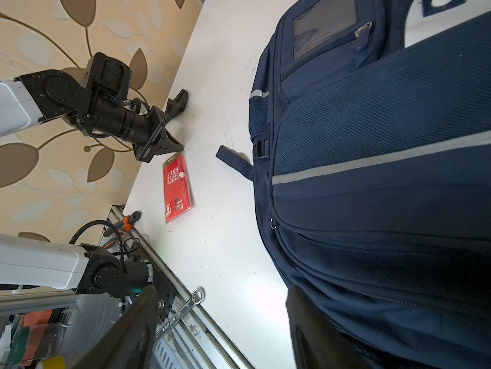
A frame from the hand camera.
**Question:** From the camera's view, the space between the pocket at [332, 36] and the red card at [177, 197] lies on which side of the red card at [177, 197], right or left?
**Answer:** right

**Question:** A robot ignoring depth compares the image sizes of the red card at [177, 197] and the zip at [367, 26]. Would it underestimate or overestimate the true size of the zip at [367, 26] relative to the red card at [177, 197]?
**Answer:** overestimate

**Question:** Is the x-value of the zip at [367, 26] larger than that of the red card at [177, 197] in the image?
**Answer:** yes

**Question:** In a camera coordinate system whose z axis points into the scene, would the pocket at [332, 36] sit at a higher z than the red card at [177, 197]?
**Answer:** no

